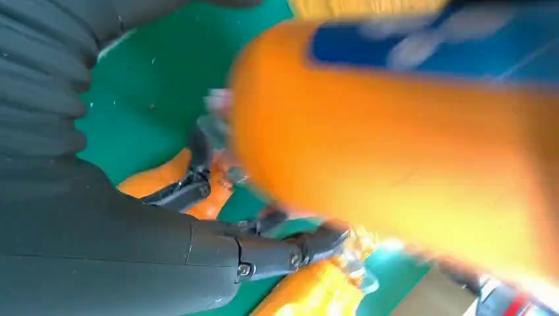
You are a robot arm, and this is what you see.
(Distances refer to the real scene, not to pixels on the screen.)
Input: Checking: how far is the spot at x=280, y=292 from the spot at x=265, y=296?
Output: About 0.028 m
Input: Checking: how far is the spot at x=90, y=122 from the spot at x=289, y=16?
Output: About 0.204 m
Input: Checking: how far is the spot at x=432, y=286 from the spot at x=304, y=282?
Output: About 0.495 m
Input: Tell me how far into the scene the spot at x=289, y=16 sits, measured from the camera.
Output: About 0.280 m
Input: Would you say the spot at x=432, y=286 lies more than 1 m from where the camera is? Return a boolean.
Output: False
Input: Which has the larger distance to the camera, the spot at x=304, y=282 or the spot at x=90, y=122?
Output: The spot at x=304, y=282
